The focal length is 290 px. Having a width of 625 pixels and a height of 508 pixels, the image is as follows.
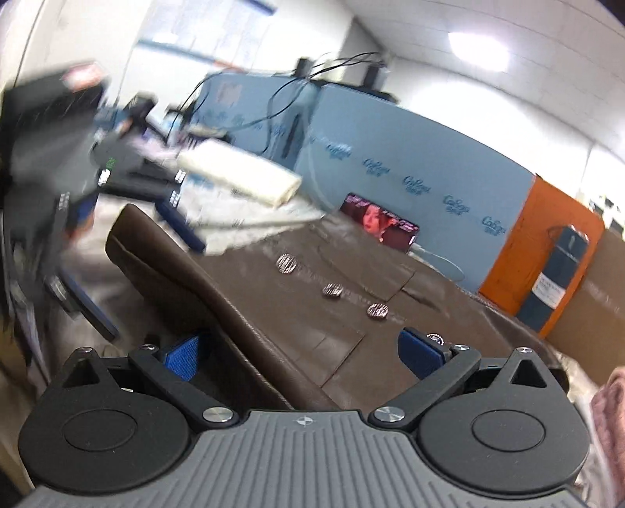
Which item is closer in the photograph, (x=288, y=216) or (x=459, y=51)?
(x=288, y=216)

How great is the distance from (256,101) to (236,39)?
90.44 inches

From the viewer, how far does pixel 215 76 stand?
2.477 ft

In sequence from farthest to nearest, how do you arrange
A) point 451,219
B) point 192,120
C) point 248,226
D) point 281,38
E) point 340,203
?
1. point 281,38
2. point 192,120
3. point 340,203
4. point 451,219
5. point 248,226

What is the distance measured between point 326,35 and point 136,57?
2324 millimetres

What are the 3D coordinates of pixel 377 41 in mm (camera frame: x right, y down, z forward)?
(1130, -3315, 3415)

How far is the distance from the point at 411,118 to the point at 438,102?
393.0cm

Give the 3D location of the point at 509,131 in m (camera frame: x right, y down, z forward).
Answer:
(2.756, -1.709, 2.895)

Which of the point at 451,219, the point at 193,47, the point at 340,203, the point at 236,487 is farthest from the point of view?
the point at 193,47

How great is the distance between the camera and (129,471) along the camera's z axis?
0.035m

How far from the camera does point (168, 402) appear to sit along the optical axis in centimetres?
6.2

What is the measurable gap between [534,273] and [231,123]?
840 millimetres

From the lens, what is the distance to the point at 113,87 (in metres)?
1.589

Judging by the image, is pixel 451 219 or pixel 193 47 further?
pixel 193 47

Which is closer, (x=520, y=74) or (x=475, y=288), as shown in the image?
(x=475, y=288)

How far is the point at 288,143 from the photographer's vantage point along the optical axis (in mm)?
656

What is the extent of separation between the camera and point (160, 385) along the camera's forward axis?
65 mm

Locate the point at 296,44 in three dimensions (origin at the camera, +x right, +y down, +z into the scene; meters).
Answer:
(-0.077, -2.436, 2.651)

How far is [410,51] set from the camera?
10.780ft

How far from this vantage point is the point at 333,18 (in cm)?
268.6

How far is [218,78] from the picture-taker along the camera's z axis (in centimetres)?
75.0

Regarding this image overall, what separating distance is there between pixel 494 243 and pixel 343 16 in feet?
12.595

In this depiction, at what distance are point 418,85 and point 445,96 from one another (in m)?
0.453
